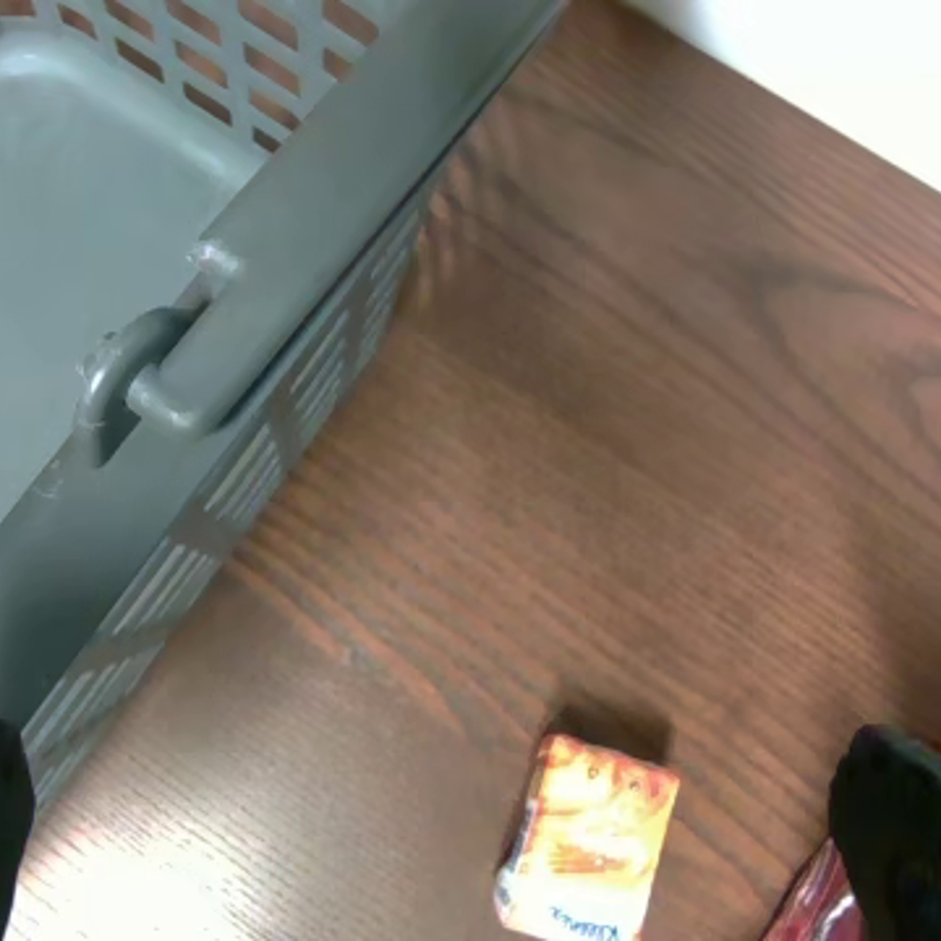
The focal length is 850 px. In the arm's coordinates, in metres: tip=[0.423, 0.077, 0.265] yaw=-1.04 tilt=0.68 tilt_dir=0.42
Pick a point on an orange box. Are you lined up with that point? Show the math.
Orange box: pixel (589, 835)
Where the gripper would land if lowered vertically: (366, 693)
Gap right in the picture ≈ 0.085 m
Gap up in the picture ≈ -0.052 m
Picture right, in the arm's axes = (cos(yaw), sin(yaw)) = (cos(-1.04), sin(-1.04)) = (0.506, -0.862)
Picture up, in the arm's axes = (-sin(yaw), cos(yaw)) = (0.862, 0.506)
Move = gap right × picture right + gap up × picture up = 0.085 × (0.506, -0.862) + (-0.052) × (0.862, 0.506) = (-0.002, -0.100) m
Goal = tip + move = (0.423, 0.077) + (-0.002, -0.100) = (0.421, -0.023) m
Distance to move = √((-0.002)² + (-0.100)²) = 0.100 m
Lined up (within 0.02 m)? 0.100 ≥ 0.02, so no
